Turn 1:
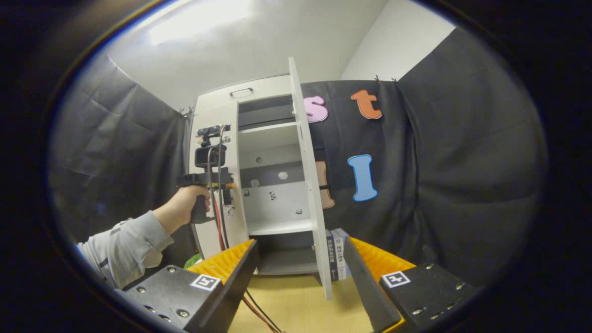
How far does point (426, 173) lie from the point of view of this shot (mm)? About 766 mm from the camera.
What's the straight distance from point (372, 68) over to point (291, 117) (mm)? Around 1220 mm.
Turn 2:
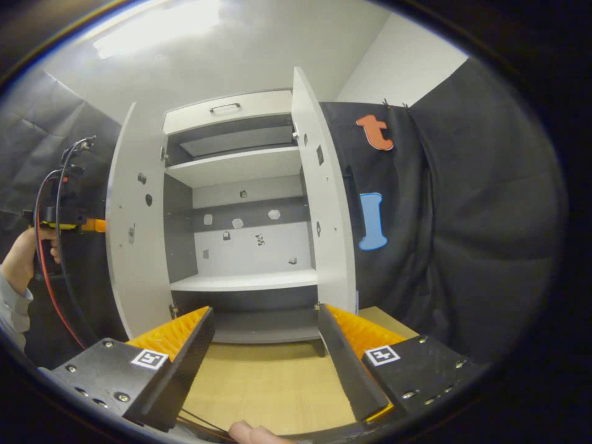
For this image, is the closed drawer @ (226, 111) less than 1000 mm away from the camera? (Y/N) Y
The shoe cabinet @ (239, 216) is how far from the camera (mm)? Its depth is about 837 mm.
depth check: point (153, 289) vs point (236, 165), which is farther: Probably point (236, 165).
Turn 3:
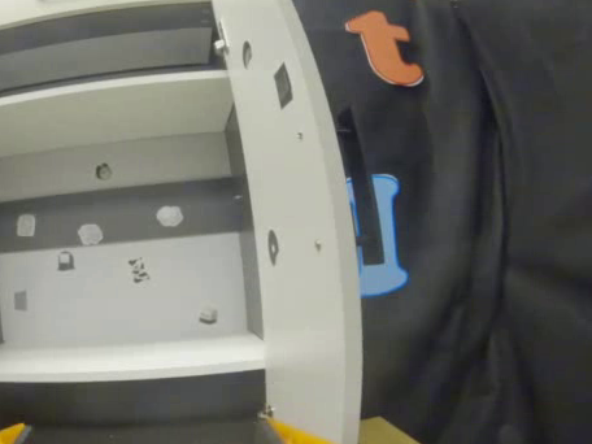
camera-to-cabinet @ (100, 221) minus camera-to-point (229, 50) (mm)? That's about 208 mm.
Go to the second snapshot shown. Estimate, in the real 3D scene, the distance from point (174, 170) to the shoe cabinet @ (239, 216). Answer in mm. I get 360 mm.
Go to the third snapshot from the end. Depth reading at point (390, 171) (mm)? It's about 879 mm away.
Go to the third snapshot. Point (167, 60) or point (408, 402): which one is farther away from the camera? Point (408, 402) is farther.
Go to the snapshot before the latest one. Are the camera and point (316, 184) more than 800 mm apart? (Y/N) N
